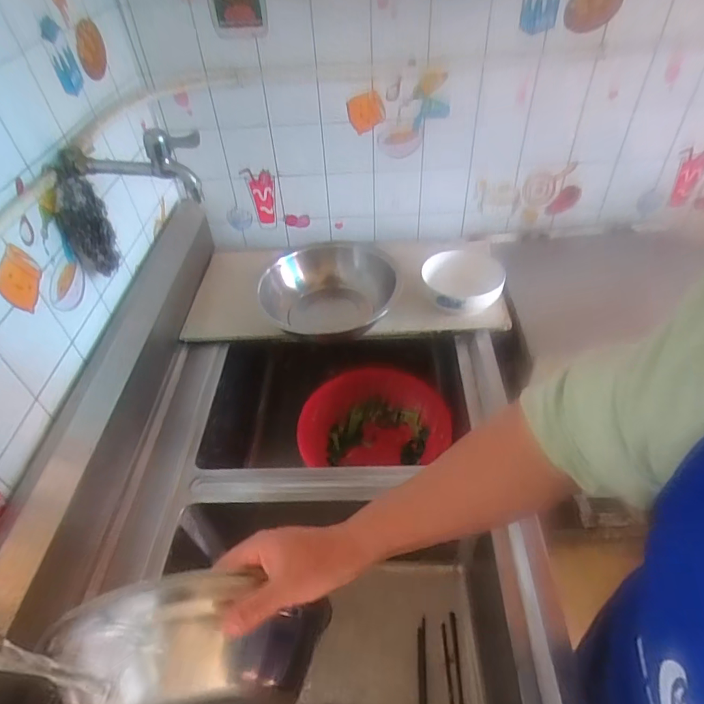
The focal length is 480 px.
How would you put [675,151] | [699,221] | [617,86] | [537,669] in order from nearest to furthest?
[537,669] → [617,86] → [675,151] → [699,221]

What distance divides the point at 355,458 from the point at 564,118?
0.757 meters

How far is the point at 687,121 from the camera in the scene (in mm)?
863

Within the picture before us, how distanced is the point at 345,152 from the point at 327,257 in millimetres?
206

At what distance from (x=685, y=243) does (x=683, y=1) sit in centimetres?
46.0

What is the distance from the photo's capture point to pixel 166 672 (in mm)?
346

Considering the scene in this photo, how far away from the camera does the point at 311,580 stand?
371 millimetres

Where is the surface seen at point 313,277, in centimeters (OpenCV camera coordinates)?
(-7.4, -14.4, 91.7)

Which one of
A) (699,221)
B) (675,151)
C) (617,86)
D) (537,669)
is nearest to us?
(537,669)

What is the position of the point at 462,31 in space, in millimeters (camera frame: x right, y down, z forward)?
(154, -448, 666)

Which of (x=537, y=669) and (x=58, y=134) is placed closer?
(x=537, y=669)

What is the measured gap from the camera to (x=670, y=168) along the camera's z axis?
93.0 centimetres

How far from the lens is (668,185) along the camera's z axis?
95.7 centimetres

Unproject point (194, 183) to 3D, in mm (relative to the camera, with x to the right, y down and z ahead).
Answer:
(-208, -223, 629)

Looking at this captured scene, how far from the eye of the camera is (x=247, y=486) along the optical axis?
2.197ft

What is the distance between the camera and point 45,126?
1.997 ft

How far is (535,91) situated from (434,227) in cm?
37.3

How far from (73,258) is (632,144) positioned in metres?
0.989

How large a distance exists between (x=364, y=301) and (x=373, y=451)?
12.12 inches

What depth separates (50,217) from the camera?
0.605 meters

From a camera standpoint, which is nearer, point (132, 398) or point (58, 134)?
point (58, 134)

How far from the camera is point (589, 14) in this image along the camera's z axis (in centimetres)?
71.2

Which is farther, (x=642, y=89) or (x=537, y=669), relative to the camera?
(x=642, y=89)
